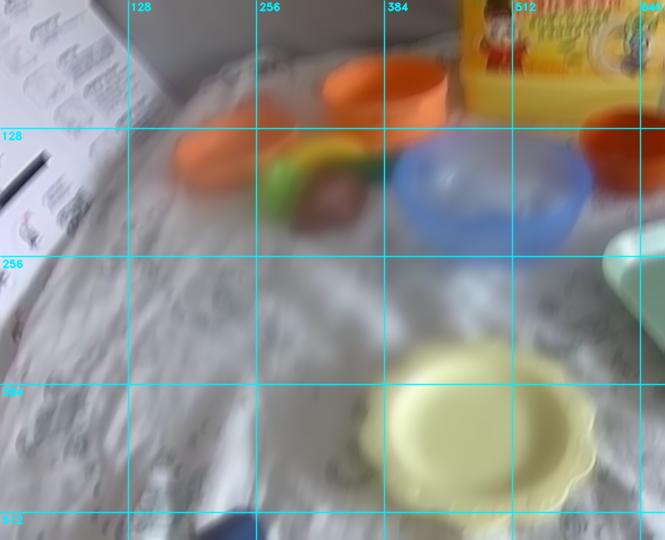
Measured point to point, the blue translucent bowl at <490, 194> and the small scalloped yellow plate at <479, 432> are 16.5 cm apart.
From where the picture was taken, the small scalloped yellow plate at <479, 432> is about 27.7 cm away.
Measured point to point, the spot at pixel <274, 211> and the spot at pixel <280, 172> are 2.5 cm apart.
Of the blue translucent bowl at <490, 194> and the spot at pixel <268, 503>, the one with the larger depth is the blue translucent bowl at <490, 194>.
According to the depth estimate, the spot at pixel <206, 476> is 29.2 cm from the camera.
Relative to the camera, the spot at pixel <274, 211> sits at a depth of 42.5 cm.
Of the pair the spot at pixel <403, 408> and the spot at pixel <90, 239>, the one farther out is the spot at pixel <90, 239>.
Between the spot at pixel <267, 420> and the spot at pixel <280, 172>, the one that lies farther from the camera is the spot at pixel <280, 172>.
